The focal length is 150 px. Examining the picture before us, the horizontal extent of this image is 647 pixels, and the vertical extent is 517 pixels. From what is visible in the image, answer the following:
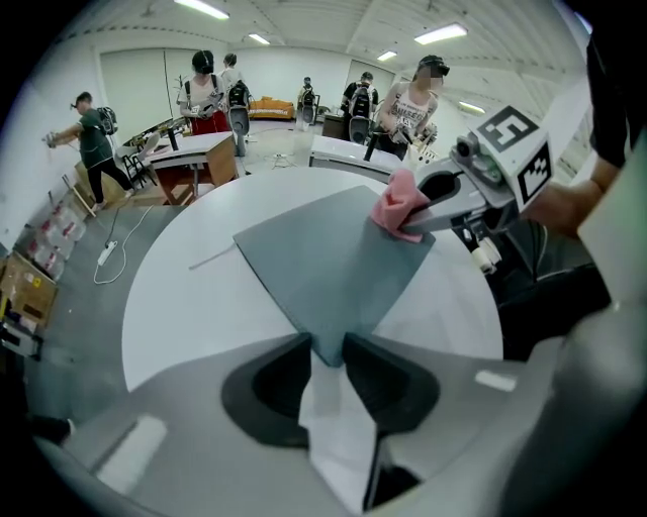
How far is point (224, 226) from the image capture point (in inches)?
6.51

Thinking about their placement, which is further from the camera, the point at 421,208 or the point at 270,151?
the point at 270,151

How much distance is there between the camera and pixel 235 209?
18.4 centimetres

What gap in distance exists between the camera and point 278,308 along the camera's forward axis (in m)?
0.127

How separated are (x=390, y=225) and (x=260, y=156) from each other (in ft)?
10.251

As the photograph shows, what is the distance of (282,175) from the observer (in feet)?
0.807

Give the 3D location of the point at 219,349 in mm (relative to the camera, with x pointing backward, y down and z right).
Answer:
(-98, 76, -88)

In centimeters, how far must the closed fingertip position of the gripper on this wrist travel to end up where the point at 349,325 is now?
2.1

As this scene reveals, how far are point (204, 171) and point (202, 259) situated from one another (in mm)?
1541

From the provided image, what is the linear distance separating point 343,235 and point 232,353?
162 millimetres

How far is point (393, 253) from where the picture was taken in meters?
0.179

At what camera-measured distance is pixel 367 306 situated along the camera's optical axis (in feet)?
0.456

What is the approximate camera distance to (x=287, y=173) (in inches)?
9.97

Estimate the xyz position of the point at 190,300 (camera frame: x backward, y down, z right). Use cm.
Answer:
(-11.2, 4.1, -12.9)

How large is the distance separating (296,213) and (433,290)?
0.643 feet

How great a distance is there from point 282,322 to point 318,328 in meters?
0.031

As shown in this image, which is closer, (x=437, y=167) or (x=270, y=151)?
(x=437, y=167)

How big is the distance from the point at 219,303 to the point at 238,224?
98mm

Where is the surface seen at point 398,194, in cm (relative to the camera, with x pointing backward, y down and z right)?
(-13.6, -6.2, 6.9)

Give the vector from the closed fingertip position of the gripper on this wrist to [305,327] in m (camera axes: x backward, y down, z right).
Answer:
(-0.010, 0.005, -0.027)

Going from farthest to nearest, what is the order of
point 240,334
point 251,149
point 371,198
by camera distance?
1. point 251,149
2. point 371,198
3. point 240,334

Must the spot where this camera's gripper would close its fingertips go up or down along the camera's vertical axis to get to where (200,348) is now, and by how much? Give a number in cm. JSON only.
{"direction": "down", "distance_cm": 2.3}

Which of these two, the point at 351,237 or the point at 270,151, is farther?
the point at 270,151

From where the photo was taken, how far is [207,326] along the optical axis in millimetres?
105

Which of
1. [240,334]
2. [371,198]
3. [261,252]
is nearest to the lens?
[240,334]

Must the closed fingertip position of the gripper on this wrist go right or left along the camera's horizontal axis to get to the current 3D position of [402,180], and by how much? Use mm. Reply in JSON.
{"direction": "right", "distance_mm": 65}

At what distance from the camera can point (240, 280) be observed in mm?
133
